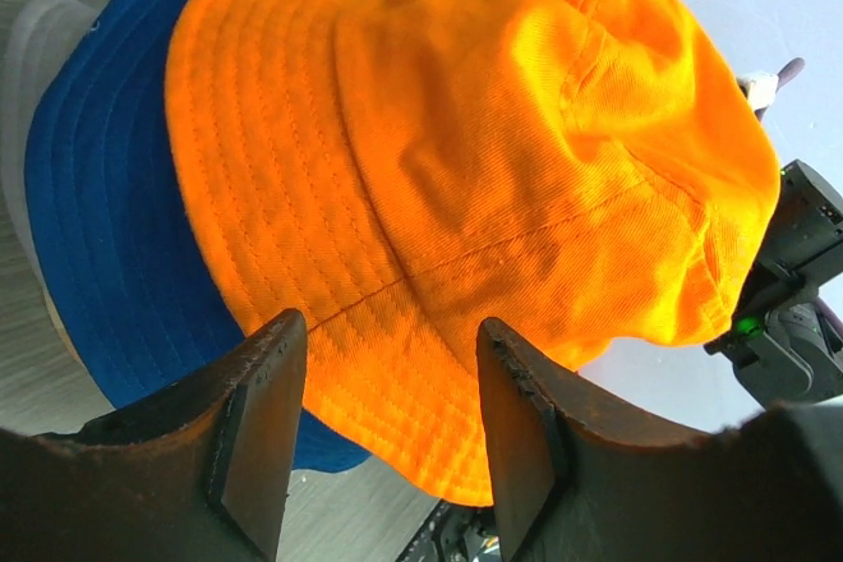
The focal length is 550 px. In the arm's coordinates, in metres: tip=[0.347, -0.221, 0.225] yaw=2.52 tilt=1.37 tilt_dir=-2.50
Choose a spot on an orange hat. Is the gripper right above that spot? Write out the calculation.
Orange hat: pixel (470, 146)
Spot straight below the gripper: (339, 331)
Gap right in the image ≈ -0.003 m
Gap up in the image ≈ 0.045 m
Image right, in the arm's axes = (cos(yaw), sin(yaw)) = (cos(2.52), sin(2.52)) = (-0.813, 0.582)
Image up, in the arm's axes = (-sin(yaw), cos(yaw)) = (-0.582, -0.813)
Move = gap right × image right + gap up × image up = -0.003 × (-0.813, 0.582) + 0.045 × (-0.582, -0.813) = (-0.024, -0.038) m
New position = tip + move = (0.347, -0.221) + (-0.024, -0.038) = (0.323, -0.259) m
Length of the move = √((-0.024)² + (-0.038)²) = 0.045 m
Lined up (within 0.02 m)? 0.045 ≥ 0.02, so no
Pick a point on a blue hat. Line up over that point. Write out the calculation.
Blue hat: pixel (151, 325)
Spot straight below the gripper: (339, 331)
Gap right in the image ≈ -0.024 m
Gap up in the image ≈ 0.004 m
Image right, in the arm's axes = (cos(yaw), sin(yaw)) = (cos(2.52), sin(2.52)) = (-0.813, 0.582)
Image up, in the arm's axes = (-sin(yaw), cos(yaw)) = (-0.582, -0.813)
Move = gap right × image right + gap up × image up = -0.024 × (-0.813, 0.582) + 0.004 × (-0.582, -0.813) = (0.017, -0.017) m
New position = tip + move = (0.347, -0.221) + (0.017, -0.017) = (0.364, -0.238) m
Length of the move = √(0.017² + (-0.017)²) = 0.024 m
Already lined up (within 0.02 m)? 0.024 ≥ 0.02, so no
